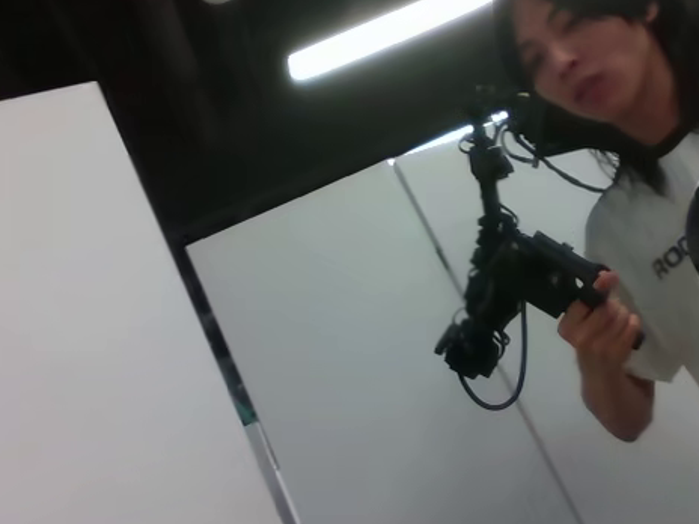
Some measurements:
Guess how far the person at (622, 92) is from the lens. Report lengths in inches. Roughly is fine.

~39 inches

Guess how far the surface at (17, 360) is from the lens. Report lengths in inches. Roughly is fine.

~36 inches

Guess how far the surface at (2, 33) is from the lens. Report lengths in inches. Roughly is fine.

~138 inches

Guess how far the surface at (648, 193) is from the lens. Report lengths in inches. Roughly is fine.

~43 inches

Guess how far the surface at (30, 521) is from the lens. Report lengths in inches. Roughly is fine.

~34 inches

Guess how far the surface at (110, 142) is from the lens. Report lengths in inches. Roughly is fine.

~41 inches

